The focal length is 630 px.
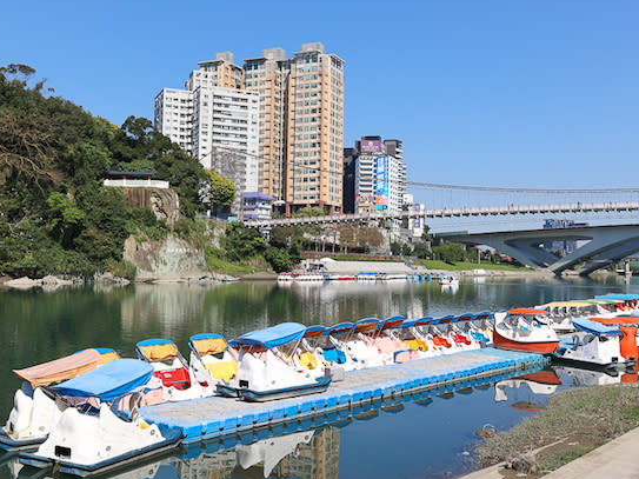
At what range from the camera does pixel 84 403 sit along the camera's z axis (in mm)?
12331

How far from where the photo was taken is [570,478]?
30.7 feet

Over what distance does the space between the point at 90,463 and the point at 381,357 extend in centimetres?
1326

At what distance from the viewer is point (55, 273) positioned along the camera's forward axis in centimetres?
5972

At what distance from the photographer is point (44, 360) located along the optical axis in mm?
21519

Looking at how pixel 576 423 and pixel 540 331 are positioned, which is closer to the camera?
pixel 576 423

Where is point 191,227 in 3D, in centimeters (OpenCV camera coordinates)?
(-1611, -149, 7903)

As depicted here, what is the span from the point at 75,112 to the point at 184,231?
19579 millimetres

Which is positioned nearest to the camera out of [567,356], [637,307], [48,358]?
[48,358]

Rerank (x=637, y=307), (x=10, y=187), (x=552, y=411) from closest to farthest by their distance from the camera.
(x=552, y=411), (x=637, y=307), (x=10, y=187)

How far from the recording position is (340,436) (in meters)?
15.5

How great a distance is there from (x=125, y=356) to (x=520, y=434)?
14.2m

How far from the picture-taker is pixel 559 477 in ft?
31.0

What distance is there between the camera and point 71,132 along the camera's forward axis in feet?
221

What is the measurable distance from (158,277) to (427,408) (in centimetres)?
5701

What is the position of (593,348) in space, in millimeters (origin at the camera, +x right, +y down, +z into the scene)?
(11060, 4409, 25427)

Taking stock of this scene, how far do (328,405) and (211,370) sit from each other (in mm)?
3536

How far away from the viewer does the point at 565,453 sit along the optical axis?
12.0m

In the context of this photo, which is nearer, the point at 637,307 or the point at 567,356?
the point at 567,356

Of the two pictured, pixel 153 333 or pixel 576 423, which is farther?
pixel 153 333

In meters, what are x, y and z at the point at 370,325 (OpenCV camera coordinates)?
(1.92, 3.25, 23.95)

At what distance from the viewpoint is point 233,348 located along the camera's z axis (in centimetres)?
1918

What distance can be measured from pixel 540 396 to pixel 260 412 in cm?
1017
